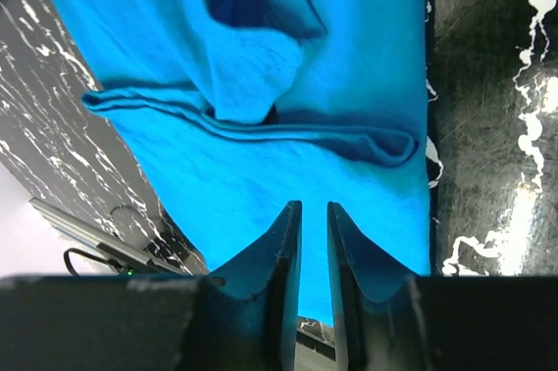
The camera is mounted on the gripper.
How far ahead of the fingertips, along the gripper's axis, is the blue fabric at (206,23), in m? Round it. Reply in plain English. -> The gripper's remaining advance to be level with the blue fabric at (206,23) is 0.05 m.
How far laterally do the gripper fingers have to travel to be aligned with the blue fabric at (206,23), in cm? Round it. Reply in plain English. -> For the fingers to line up with the blue fabric at (206,23), the hand should shift 4 cm left.
